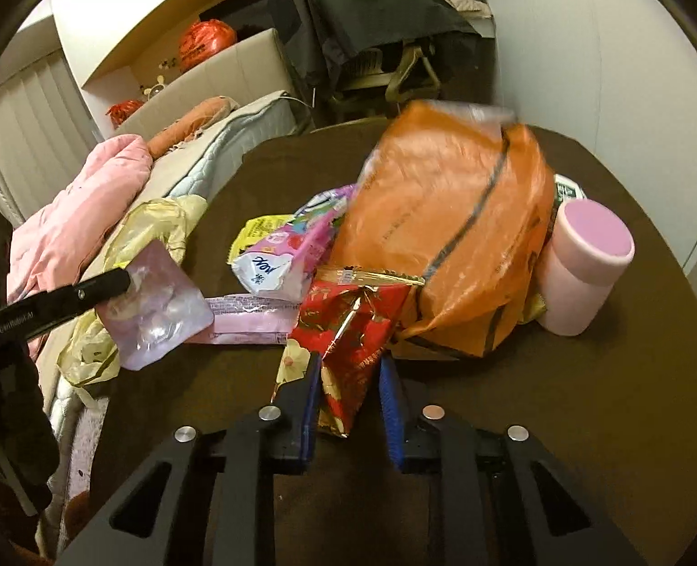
Prompt: Could you check if point <499, 154> is closer to the camera than 20cm? Write 1 for yes and 0 for no.
Response: 1

Prompt: Give the depth of point <156, 247> relative to the camera. Give it in centimeters. Leave out the unit.
Response: 14.9

Prompt: Who's farther from the camera here, point <224, 90> or point <548, 245>?
Response: point <224, 90>

Prompt: From the camera, how far is point <533, 243>, in centimeters? Leave out the unit.
Response: 11.2

Prompt: what depth is point <570, 360> at
Give it in centimeters. Leave out the unit.
Response: 11.9

Prompt: Find the depth of point <462, 203>. Give it in centimeters. Leave out the unit.
Response: 12.7

